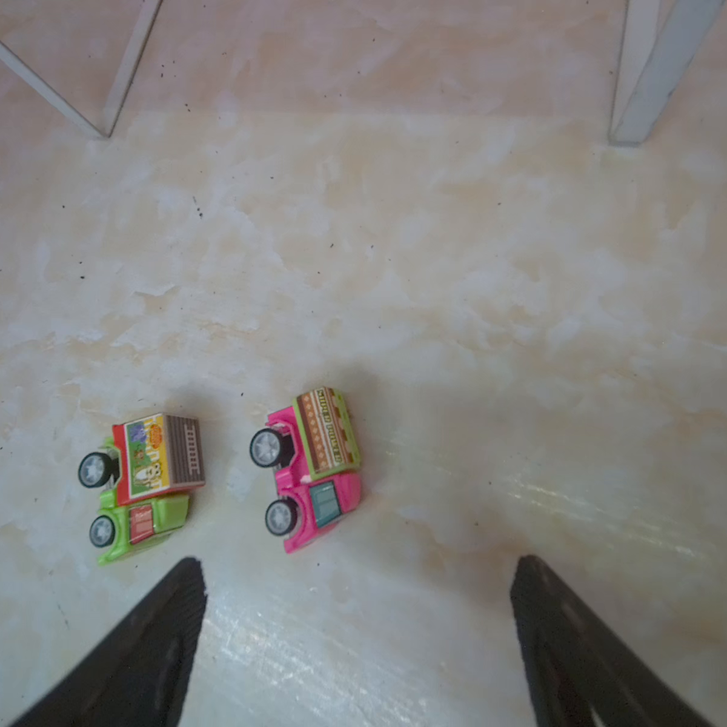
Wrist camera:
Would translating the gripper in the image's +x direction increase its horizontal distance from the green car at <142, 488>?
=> yep
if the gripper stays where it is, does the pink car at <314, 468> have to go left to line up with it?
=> nope
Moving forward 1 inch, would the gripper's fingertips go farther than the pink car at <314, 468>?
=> nope
